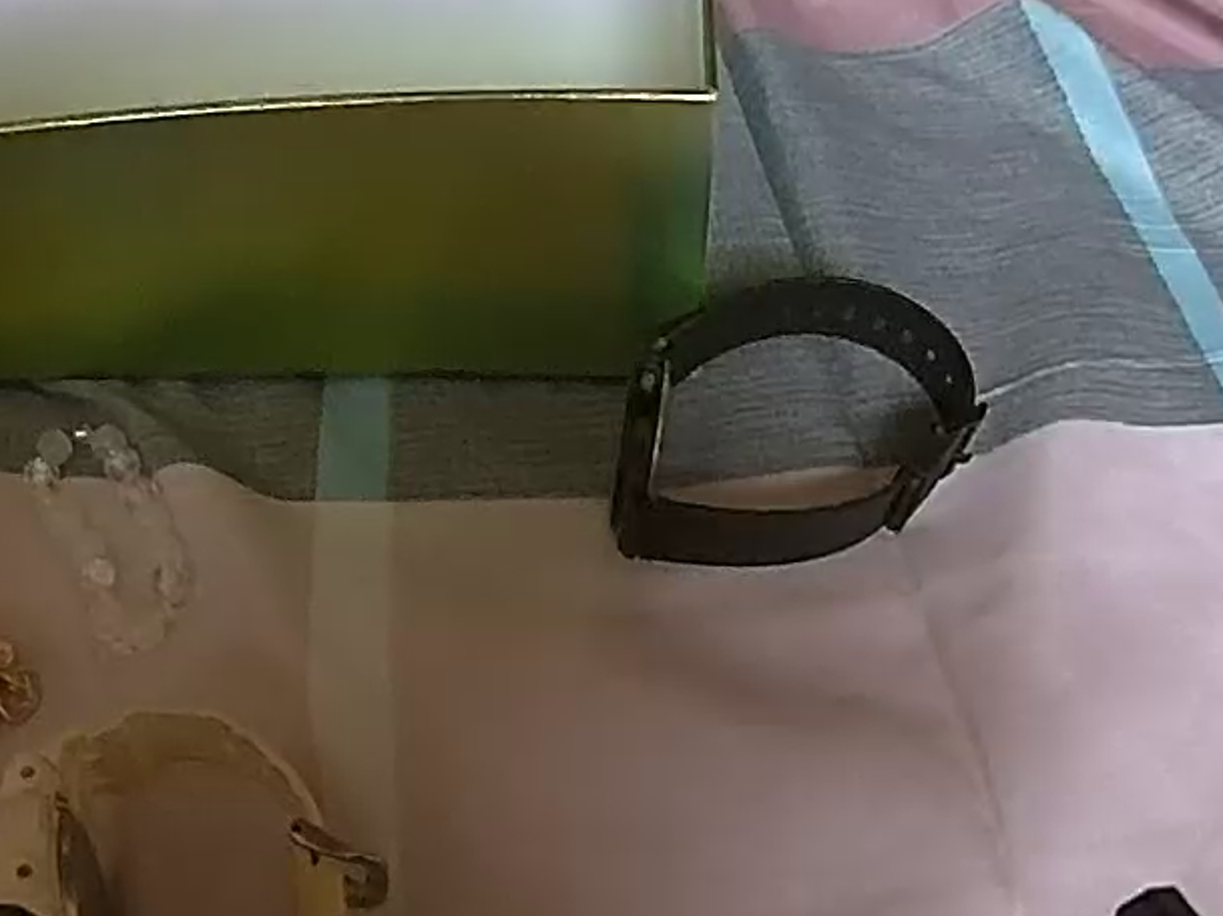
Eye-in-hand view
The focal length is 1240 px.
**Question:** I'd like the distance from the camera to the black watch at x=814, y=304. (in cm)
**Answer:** The black watch at x=814, y=304 sits about 25.7 centimeters away.

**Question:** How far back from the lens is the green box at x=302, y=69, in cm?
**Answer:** That's 33.7 centimeters.

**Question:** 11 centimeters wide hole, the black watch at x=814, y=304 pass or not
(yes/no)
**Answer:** Yes

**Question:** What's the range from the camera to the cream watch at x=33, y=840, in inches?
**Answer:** I'd say 6.6 inches.

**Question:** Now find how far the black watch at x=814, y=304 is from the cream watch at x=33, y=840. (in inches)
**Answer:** Somewhere around 7.3 inches.

